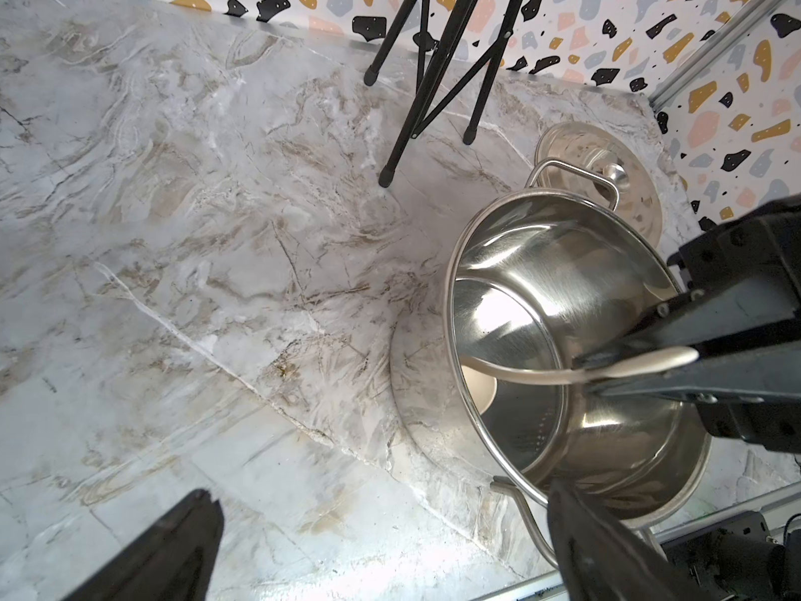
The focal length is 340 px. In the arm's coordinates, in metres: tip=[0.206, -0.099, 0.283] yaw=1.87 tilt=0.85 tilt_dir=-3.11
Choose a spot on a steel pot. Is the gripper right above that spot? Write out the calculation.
Steel pot: pixel (552, 276)
Where the gripper would land: (306, 459)
Offset right in the picture ~ 0.280 m
Offset up in the picture ~ 0.196 m
Picture right, in the arm's axes = (cos(yaw), sin(yaw)) = (cos(1.87), sin(1.87)) = (-0.295, 0.956)
Picture up, in the arm's axes = (-sin(yaw), cos(yaw)) = (-0.956, -0.295)
Move = offset right * picture right + offset up * picture up = 0.280 * (-0.295, 0.956) + 0.196 * (-0.956, -0.295) = (-0.270, 0.210) m
Target = tip + move = (0.206, -0.099) + (-0.270, 0.210) = (-0.064, 0.111) m
Length of the move = sqrt((-0.270)**2 + 0.210**2) = 0.342 m
Lined up (within 0.02 m)? 0.342 >= 0.02, so no
